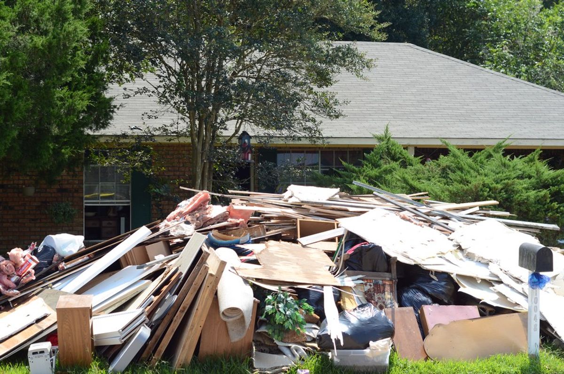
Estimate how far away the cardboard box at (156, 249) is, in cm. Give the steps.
Edge pixels: (147, 253), (169, 246)
Real size ≈ 27.6 cm
Size in pixels = √((169 - 147)² + (253 - 246)²) = 23 px
Focal length ≈ 590 px
Depth = focal length × real size / size in pixels = 590 × 27.6 / 23 = 708.0 cm
